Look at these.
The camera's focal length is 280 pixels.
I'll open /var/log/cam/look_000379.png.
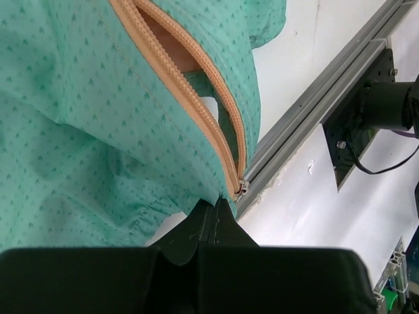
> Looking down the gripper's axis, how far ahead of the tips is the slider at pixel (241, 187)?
Measured along the approach axis, the fingertips are short of the slider at pixel (241, 187) by 0.2 in.
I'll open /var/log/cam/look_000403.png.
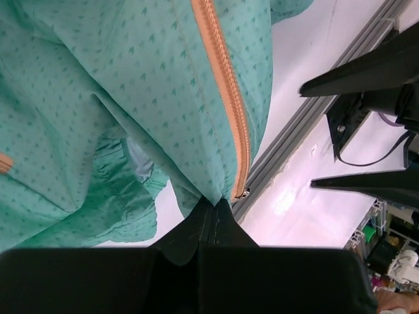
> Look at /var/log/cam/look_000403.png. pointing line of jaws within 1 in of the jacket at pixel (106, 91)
No.
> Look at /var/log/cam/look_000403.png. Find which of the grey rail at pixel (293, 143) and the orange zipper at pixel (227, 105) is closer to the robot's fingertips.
Of the grey rail at pixel (293, 143) and the orange zipper at pixel (227, 105), the one the claw is nearest to is the orange zipper.
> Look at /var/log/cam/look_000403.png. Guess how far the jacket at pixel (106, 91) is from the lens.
The camera sees the jacket at pixel (106, 91) at a depth of 4.7 in.
